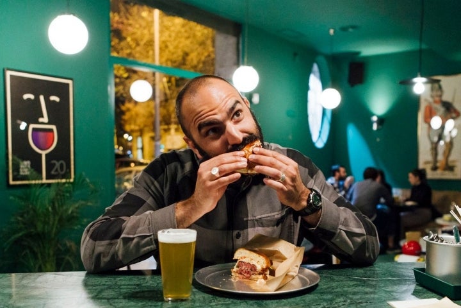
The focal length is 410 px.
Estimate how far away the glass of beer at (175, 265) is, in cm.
112.3
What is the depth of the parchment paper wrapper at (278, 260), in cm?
135.0
